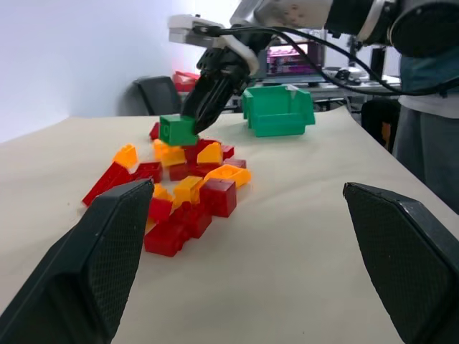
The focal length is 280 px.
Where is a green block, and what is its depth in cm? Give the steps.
Position in the image: (176, 128)
Endpoints: (160, 130), (193, 130)
Size in the image = 193 − 160 = 33 px
Physical size ≈ 4.1 cm
Distance from the camera = focal length × physical size / size in the image = 280 × 4.1 / 33 = 34.8 cm
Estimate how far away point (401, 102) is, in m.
0.757
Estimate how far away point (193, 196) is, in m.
0.294
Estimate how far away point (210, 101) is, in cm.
33.5
